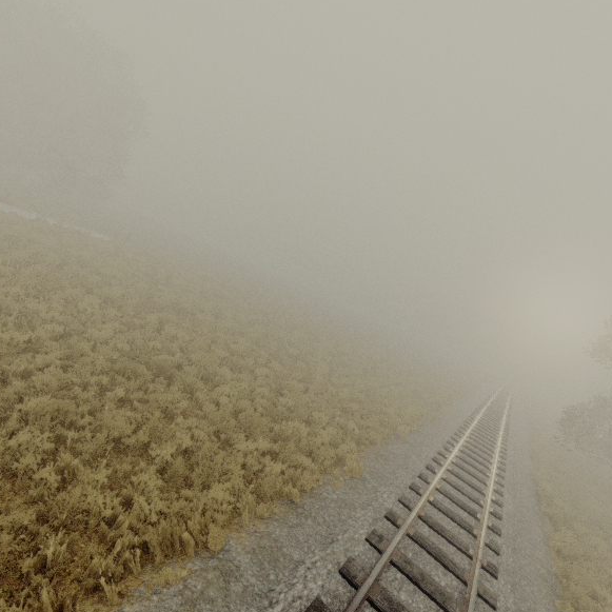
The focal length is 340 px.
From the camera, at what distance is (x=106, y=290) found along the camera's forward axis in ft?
46.8

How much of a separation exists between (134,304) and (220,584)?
13.0 meters

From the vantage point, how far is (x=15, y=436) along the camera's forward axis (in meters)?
5.70

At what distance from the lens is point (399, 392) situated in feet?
72.2

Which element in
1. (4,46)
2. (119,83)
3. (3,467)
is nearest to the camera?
(3,467)

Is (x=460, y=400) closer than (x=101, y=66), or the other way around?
(x=460, y=400)

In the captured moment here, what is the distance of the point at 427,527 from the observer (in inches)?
313

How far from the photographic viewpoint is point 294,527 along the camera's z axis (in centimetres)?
634

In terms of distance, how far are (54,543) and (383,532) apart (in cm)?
592

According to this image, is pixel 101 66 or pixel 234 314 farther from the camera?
pixel 101 66

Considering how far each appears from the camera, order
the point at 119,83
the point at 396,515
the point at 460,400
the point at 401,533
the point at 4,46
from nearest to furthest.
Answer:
the point at 401,533
the point at 396,515
the point at 460,400
the point at 4,46
the point at 119,83

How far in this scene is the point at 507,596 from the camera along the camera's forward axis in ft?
22.4

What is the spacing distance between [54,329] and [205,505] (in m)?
7.28

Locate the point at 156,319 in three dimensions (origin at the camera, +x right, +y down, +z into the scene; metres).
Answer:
(-6.32, 0.62, 14.41)

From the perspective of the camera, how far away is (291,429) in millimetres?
9891

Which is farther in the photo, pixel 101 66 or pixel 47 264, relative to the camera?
pixel 101 66

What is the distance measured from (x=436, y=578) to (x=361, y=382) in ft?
43.0
